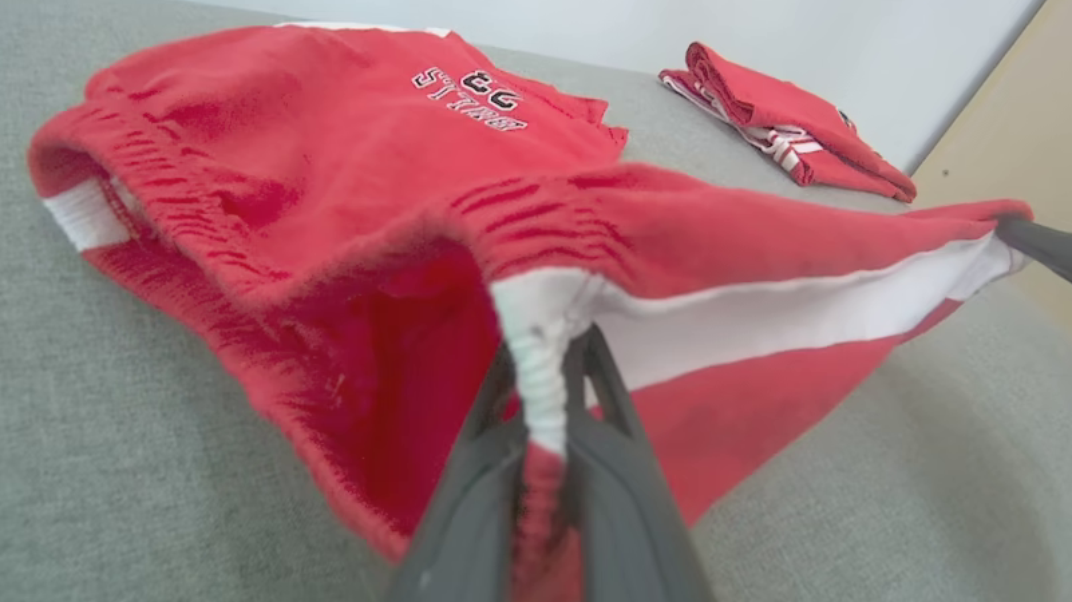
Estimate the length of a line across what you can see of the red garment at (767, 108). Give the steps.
True size ≈ 20.7 cm
Edge pixels: (688, 49), (885, 196)
Size in pixels = sqrt((885 - 688)^2 + (196 - 49)^2) = 246 px
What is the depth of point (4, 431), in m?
0.145
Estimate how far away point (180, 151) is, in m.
0.186
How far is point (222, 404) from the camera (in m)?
0.172
